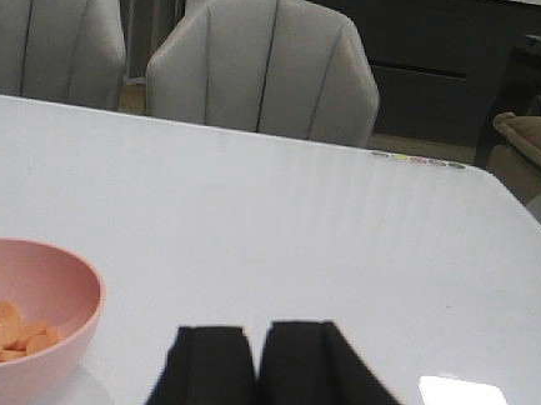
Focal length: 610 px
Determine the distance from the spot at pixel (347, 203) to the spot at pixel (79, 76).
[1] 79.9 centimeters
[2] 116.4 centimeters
1
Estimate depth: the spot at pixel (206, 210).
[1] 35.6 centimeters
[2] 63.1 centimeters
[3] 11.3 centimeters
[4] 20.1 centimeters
2
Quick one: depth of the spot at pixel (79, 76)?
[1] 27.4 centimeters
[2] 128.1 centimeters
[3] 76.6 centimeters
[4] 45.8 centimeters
2
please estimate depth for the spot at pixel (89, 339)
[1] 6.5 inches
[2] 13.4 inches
2
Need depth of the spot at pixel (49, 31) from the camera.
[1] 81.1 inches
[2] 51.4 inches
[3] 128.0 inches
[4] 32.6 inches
2
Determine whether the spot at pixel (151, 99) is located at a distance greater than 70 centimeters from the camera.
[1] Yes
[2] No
1
